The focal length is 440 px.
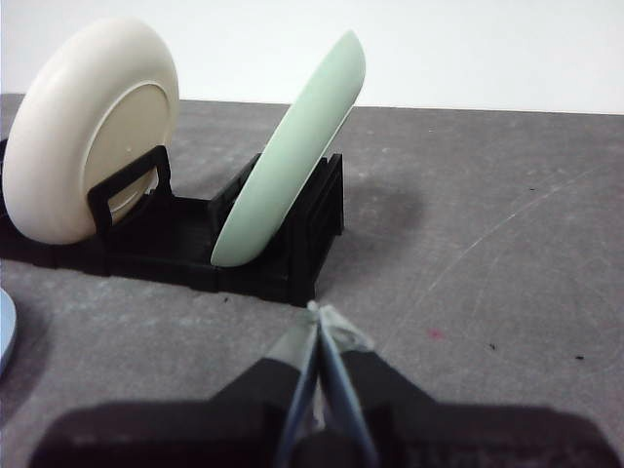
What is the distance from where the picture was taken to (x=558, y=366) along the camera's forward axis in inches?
10.98

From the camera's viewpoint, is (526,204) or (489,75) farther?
(489,75)

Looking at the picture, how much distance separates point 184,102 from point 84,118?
0.553 m

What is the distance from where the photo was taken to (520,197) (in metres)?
0.466

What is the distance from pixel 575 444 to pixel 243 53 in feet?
2.682

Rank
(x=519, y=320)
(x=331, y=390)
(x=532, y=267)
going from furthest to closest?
(x=532, y=267) → (x=519, y=320) → (x=331, y=390)

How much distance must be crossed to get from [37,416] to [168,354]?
0.262 feet

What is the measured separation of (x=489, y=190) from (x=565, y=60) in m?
0.341

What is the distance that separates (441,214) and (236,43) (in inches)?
20.75

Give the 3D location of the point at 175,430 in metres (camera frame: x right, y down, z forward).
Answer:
(-0.017, 0.024, 0.053)

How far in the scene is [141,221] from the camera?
1.369 ft

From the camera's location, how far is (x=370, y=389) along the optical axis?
84 mm

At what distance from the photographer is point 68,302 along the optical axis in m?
0.349

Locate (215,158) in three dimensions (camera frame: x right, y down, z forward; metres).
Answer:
(-0.141, -0.101, 0.595)

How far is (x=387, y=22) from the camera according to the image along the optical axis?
27.68 inches

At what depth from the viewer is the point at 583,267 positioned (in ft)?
1.186

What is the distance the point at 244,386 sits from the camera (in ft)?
0.275

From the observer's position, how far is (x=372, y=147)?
1.977ft

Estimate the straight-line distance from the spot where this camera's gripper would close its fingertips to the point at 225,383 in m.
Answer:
0.170

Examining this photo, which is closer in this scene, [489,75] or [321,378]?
[321,378]

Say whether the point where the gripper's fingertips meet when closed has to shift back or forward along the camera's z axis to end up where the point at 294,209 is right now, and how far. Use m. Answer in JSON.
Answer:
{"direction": "forward", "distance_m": 0.163}

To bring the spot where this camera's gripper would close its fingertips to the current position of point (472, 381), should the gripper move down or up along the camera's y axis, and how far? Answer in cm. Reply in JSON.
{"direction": "down", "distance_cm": 6.6}

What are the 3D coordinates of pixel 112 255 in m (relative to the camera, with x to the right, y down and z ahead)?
(-0.172, 0.019, 0.367)

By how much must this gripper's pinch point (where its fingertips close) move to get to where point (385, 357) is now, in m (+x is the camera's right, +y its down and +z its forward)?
(0.043, 0.056, 0.157)

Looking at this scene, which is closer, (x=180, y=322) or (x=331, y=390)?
(x=331, y=390)

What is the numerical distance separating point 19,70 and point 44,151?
31.40 inches

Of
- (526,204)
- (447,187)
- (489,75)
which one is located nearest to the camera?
(526,204)
